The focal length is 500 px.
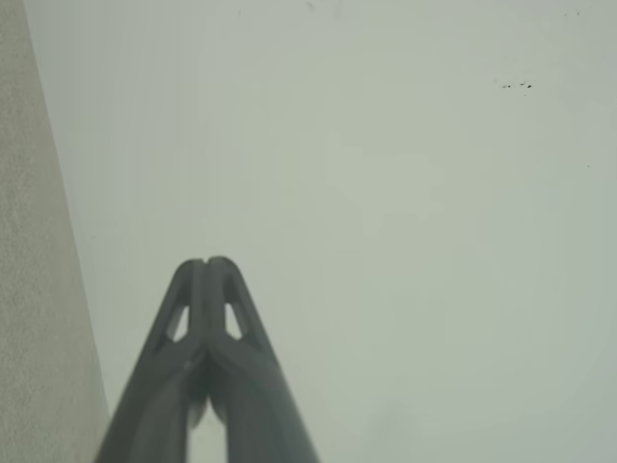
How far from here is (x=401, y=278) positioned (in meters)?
0.81

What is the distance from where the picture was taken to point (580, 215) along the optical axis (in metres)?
0.79

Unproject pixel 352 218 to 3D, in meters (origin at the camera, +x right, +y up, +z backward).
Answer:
(0.061, 0.020, -0.735)

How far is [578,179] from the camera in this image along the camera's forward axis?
753 mm

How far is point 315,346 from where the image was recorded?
34.15 inches

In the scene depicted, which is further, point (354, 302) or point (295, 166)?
point (354, 302)

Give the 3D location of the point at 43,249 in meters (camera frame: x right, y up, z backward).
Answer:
(-0.198, -0.013, -0.351)

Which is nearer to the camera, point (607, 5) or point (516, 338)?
point (607, 5)

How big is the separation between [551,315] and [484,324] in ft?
0.35

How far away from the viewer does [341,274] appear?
0.79m

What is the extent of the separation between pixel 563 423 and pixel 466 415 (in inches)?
7.34

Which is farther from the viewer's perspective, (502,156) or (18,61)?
(502,156)

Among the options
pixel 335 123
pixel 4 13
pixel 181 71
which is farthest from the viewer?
pixel 335 123

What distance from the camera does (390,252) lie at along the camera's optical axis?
0.78m

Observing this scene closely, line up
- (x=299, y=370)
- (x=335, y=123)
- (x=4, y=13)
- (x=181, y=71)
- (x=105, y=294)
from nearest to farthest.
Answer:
(x=4, y=13), (x=181, y=71), (x=335, y=123), (x=105, y=294), (x=299, y=370)

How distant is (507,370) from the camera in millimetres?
935

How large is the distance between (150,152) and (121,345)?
346mm

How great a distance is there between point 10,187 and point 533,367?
0.91m

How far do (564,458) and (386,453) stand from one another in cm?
33.2

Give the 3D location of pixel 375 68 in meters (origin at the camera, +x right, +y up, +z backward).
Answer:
(0.078, 0.196, -0.623)

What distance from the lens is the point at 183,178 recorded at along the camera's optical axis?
2.162 ft

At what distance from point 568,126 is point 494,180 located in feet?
0.36

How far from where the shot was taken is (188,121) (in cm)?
61.7
